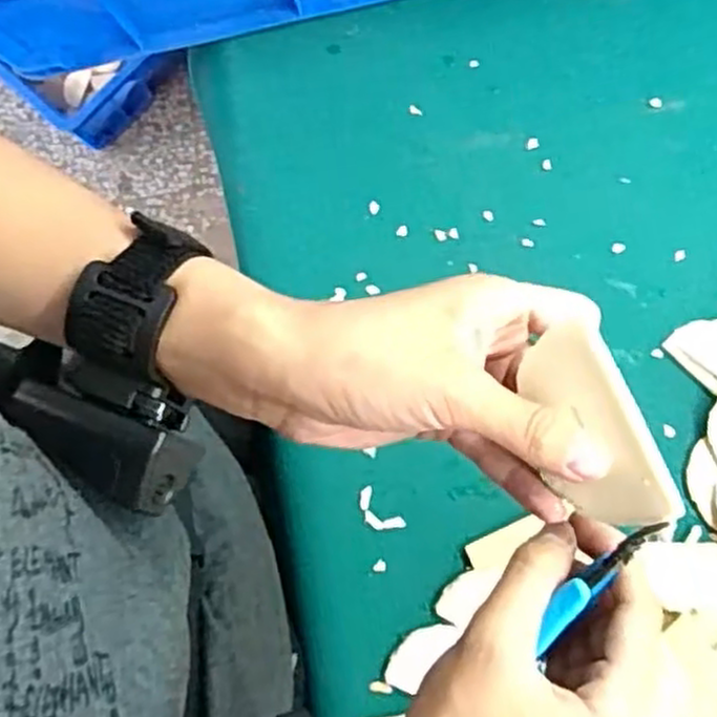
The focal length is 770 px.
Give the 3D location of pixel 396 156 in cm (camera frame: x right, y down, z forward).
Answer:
(2.8, -14.8, 54.5)

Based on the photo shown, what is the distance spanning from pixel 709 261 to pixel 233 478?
34.2 cm

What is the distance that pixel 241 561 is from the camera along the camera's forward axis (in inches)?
15.69

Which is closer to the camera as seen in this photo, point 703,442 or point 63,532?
point 63,532

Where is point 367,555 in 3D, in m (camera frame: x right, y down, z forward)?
(0.008, 0.121, 0.506)

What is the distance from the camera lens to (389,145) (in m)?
0.547

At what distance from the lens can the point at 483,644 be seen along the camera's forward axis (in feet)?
0.826

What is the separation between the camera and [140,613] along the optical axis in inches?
11.60

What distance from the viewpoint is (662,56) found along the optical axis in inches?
20.85

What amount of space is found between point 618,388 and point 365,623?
0.974 feet

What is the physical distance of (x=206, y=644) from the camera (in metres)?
0.370

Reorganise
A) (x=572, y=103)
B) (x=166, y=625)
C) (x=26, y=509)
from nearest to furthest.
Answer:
1. (x=26, y=509)
2. (x=166, y=625)
3. (x=572, y=103)

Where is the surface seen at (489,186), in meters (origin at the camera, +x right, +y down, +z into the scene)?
(0.095, -0.125, 0.534)

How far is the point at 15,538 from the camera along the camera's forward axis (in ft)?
0.731

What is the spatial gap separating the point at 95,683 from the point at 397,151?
397mm

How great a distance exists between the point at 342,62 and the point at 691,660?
0.460 m

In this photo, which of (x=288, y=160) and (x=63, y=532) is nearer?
(x=63, y=532)

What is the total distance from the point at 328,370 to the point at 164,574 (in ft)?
0.373

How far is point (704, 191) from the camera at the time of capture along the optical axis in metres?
0.515

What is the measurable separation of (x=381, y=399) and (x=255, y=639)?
194mm

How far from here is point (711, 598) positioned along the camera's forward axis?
1.541 ft

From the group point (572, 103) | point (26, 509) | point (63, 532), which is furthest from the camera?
point (572, 103)
